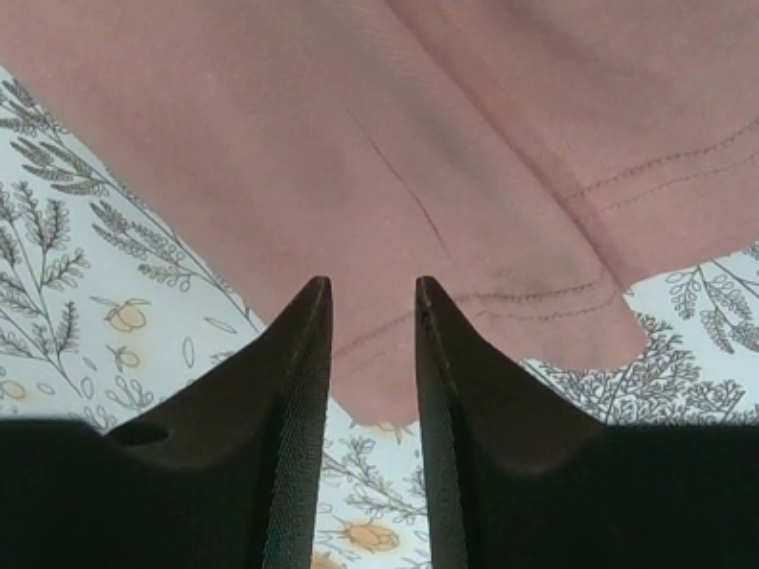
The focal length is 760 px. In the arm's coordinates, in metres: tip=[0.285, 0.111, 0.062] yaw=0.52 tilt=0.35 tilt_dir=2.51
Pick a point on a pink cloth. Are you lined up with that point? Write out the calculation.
Pink cloth: pixel (528, 16)
Going straight down, the gripper lands at: (403, 164)
Error right in the image ≈ 0.028 m
Error up in the image ≈ 0.041 m
Image right, in the arm's axes = (cos(yaw), sin(yaw)) = (cos(0.52), sin(0.52)) = (0.868, 0.497)
Image up, in the arm's axes = (-sin(yaw), cos(yaw)) = (-0.497, 0.868)
Move = error right * image right + error up * image up = 0.028 * (0.868, 0.497) + 0.041 * (-0.497, 0.868) = (0.004, 0.050) m
Goal = tip + move = (0.285, 0.111) + (0.004, 0.050) = (0.289, 0.161) m
Distance to move = sqrt(0.004^2 + 0.050^2) = 0.050 m
Lined up (within 0.02 m)? 0.050 >= 0.02, so no
